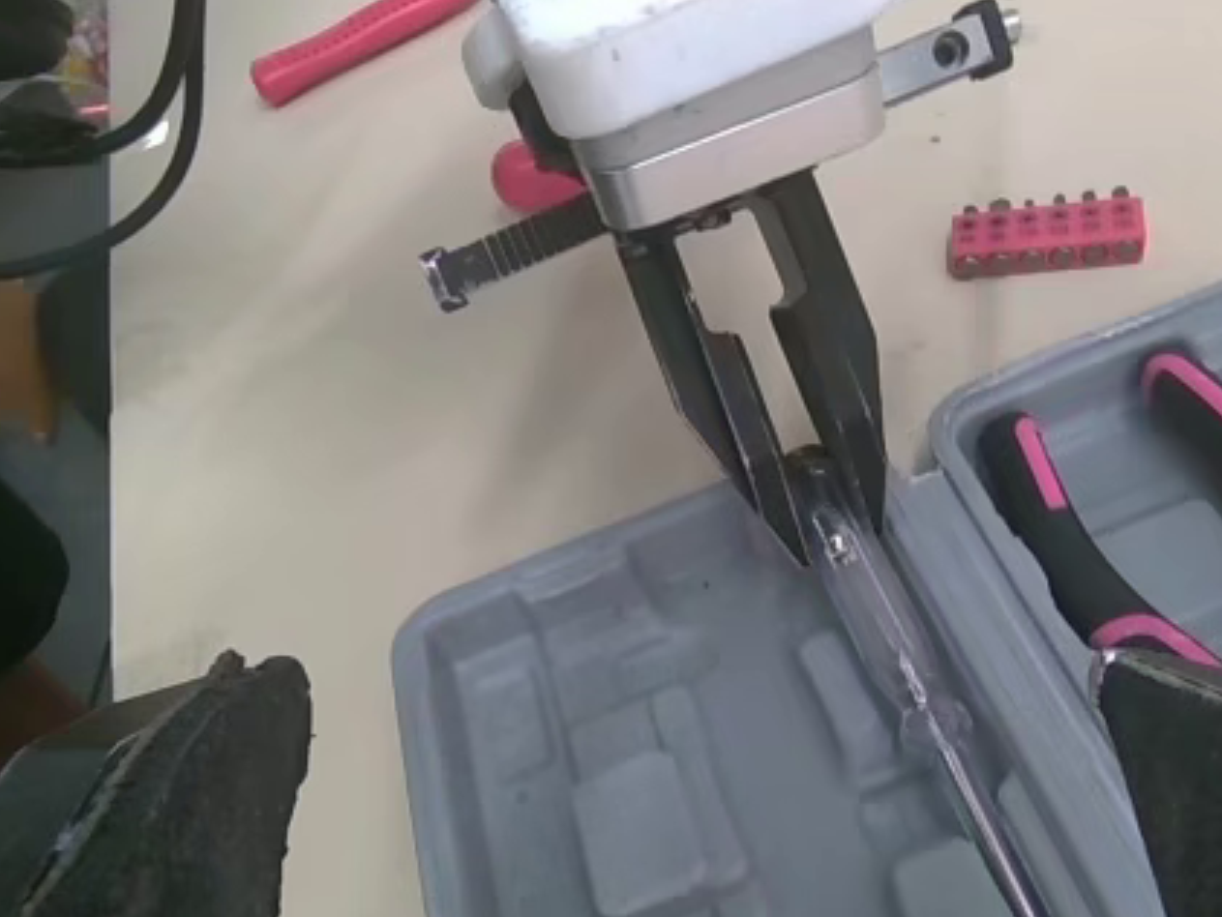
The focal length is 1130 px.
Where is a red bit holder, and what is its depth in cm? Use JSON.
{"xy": [1052, 230], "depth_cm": 28.9}
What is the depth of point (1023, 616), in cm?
21.3
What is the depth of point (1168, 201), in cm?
29.4
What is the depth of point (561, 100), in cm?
14.2
